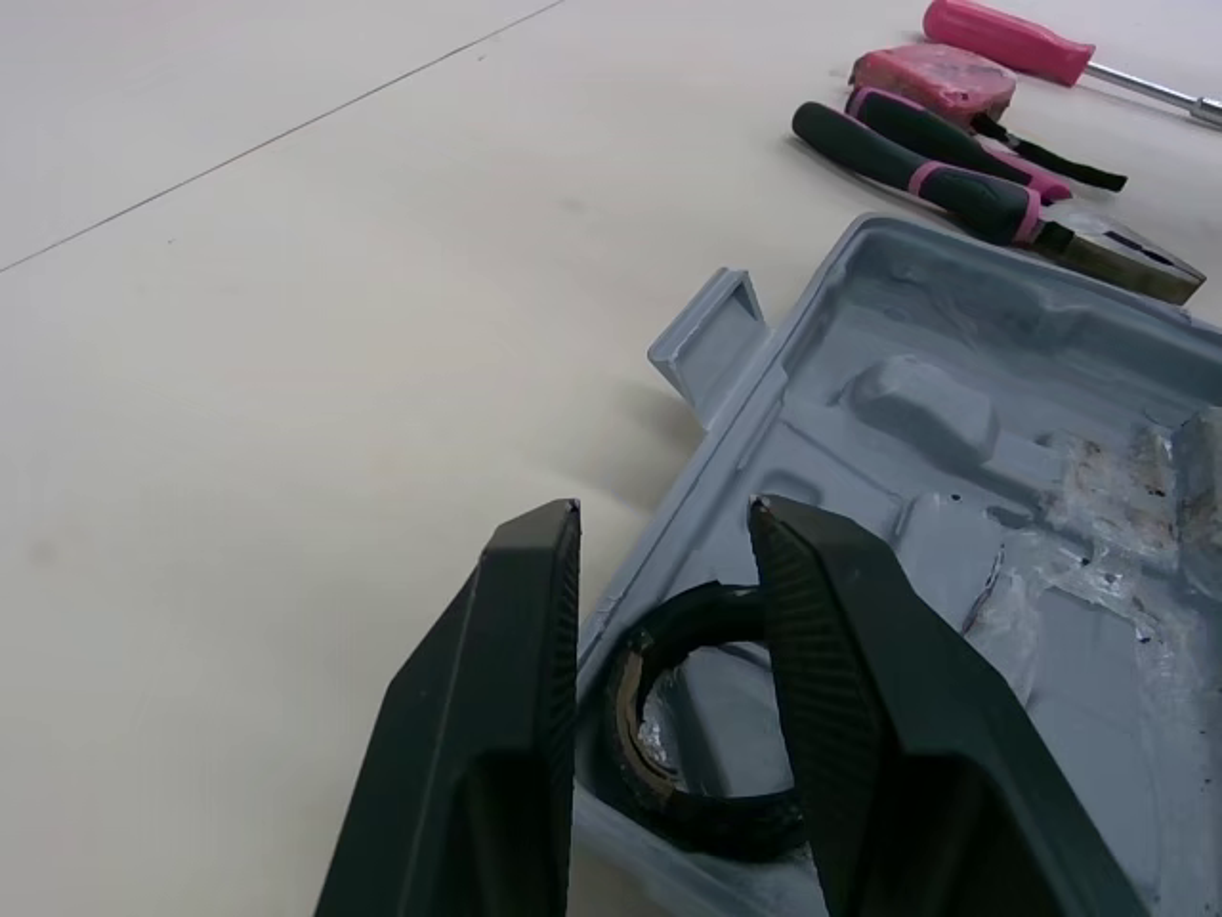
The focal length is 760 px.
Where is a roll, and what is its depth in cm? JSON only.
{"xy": [697, 747], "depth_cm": 12.0}
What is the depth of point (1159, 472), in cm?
17.5
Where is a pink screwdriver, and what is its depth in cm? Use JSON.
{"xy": [1012, 39], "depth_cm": 38.3}
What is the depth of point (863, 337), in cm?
20.3
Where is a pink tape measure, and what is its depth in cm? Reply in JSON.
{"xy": [930, 81], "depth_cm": 32.0}
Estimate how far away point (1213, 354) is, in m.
0.194
